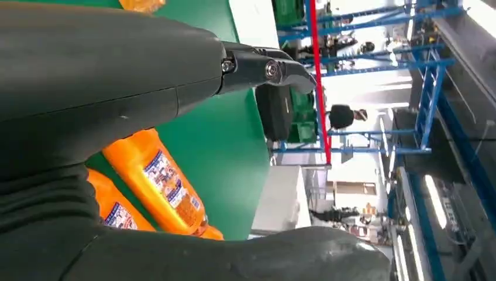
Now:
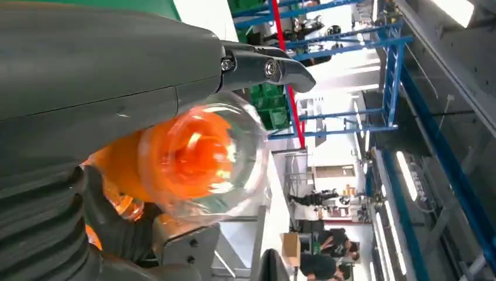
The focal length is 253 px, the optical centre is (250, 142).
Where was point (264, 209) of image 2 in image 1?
[292, 225]
